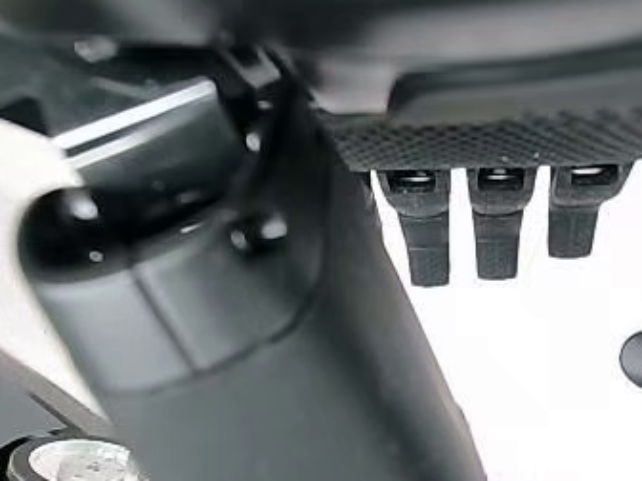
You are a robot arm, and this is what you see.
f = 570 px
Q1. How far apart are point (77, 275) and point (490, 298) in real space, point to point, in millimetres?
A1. Close to 594 mm.

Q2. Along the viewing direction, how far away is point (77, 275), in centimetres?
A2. That's 5.6 cm.

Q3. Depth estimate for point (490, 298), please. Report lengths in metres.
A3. It's roughly 0.612 m from the lens.

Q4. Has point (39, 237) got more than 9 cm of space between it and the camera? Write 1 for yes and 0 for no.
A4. 0

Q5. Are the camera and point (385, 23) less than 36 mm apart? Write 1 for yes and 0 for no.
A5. 0

